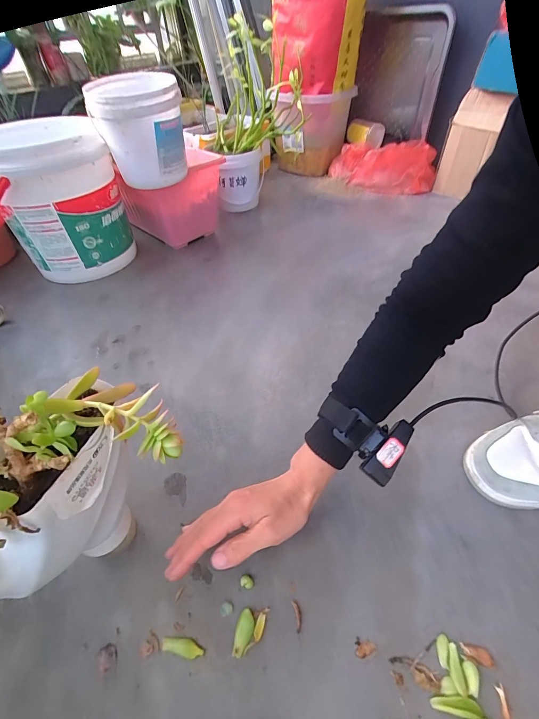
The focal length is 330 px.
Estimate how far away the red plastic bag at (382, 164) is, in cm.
101.6
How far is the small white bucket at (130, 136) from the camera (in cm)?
62.6
